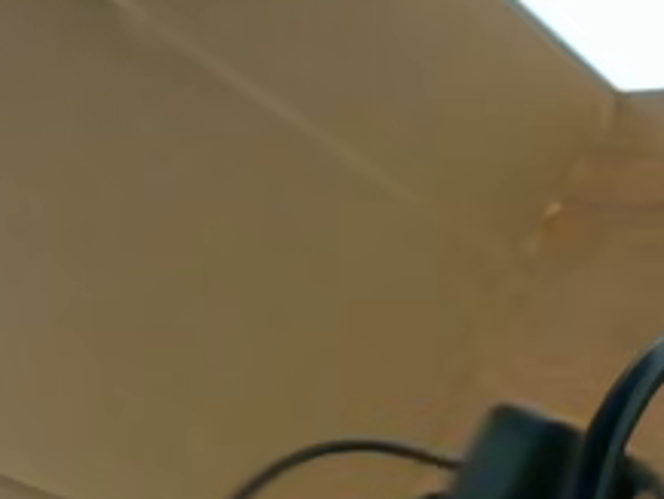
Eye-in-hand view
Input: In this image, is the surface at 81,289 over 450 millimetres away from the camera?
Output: Yes
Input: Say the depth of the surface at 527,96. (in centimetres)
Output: 99.3
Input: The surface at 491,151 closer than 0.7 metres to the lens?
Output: No
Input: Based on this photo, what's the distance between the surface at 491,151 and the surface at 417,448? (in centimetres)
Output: 30.4
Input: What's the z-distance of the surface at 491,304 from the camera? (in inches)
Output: 39.5
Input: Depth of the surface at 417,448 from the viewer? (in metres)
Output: 0.986
